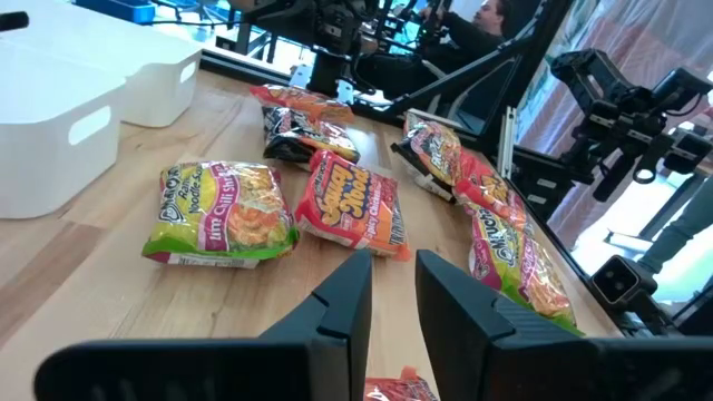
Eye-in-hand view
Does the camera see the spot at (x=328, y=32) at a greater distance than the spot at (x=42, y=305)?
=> yes
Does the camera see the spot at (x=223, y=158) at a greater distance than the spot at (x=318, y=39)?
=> no
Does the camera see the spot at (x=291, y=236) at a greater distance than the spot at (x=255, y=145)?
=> no
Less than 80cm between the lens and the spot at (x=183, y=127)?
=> yes
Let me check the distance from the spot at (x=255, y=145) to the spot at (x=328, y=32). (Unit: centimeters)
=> Straight-line distance, the spot at (x=255, y=145) to the spot at (x=328, y=32): 20.1cm.
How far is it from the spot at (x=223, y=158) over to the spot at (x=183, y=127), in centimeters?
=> In the real scene, the spot at (x=223, y=158) and the spot at (x=183, y=127) are separated by 8.5cm, point to point.
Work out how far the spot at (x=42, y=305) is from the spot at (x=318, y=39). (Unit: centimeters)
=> The segment joining the spot at (x=42, y=305) and the spot at (x=318, y=39) has a length of 45.1cm.
